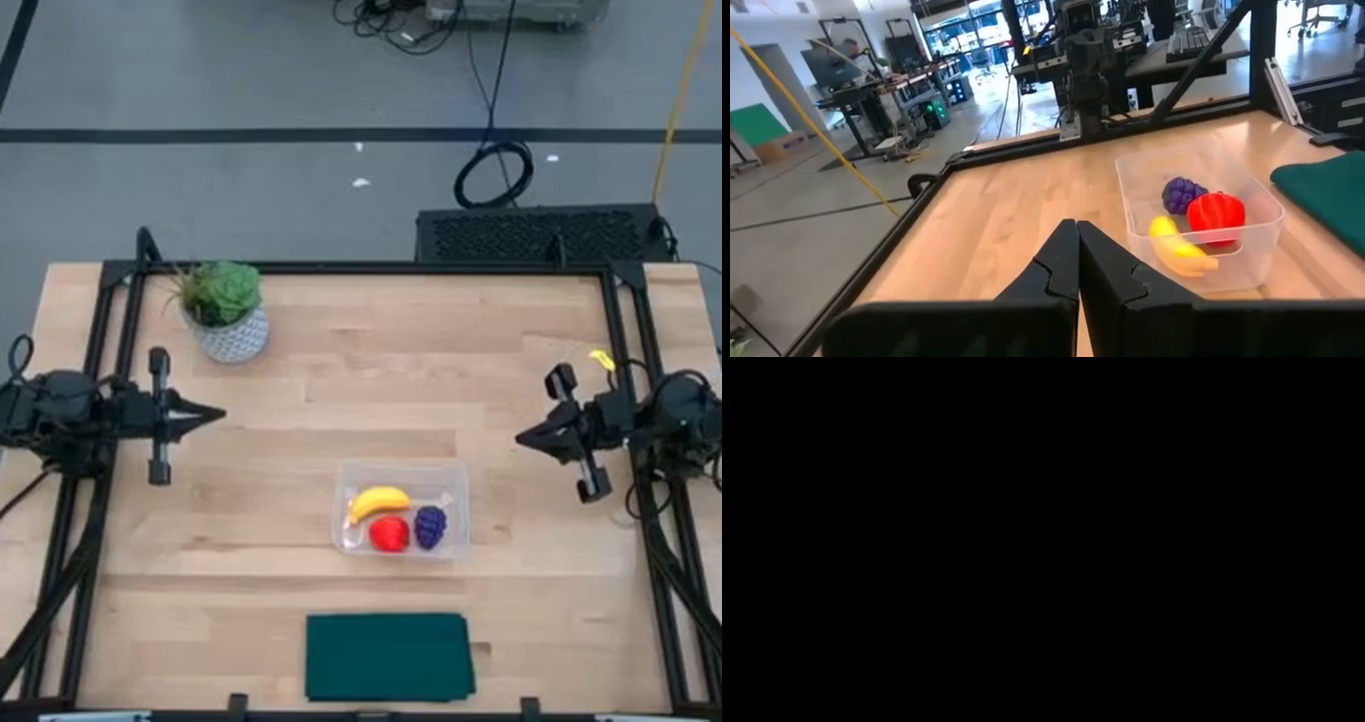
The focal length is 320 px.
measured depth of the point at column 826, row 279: 206.1 cm.
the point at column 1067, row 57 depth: 50.4 cm.
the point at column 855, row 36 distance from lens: 449.3 cm.
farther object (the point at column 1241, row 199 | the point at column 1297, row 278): The point at column 1241, row 199.
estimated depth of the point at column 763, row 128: 516.0 cm.
